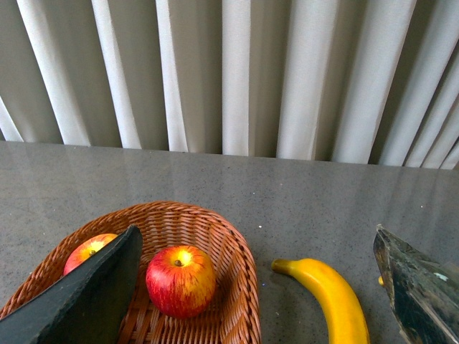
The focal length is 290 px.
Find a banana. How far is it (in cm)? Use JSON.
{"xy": [333, 293], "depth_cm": 32.7}
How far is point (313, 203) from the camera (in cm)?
53.3
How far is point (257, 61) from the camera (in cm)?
56.8
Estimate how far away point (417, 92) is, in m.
0.57
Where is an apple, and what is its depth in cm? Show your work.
Location: (181, 282)
Endpoints: (180, 246), (180, 318)
Size in the image = 318 − 246 = 72 px
Physical size ≈ 7.3 cm
Distance = focal length × physical size ÷ size in the image = 290 × 7.3 ÷ 72 = 29.4 cm
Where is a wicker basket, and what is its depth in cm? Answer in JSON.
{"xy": [168, 223], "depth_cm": 40.4}
